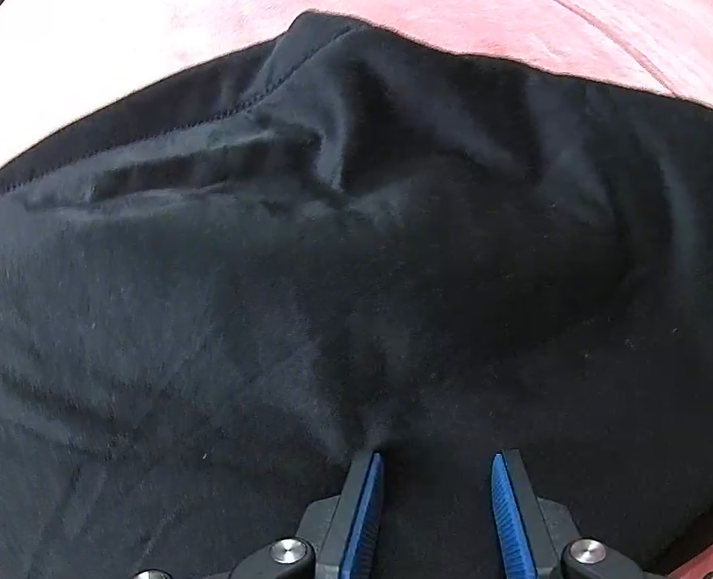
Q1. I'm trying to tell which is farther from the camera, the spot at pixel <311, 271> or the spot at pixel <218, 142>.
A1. spot at pixel <218, 142>

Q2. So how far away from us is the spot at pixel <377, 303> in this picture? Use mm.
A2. 139

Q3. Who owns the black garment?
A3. I can't tell who owns it from the photo.

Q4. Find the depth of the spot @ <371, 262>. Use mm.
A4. 143

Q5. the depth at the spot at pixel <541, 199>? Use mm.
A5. 166

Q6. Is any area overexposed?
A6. Yes, the upper left corner is washed out to nearly white.

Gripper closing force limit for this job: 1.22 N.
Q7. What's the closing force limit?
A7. The closing force limit is 1.22 N.

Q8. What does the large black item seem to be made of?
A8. Soft fabric

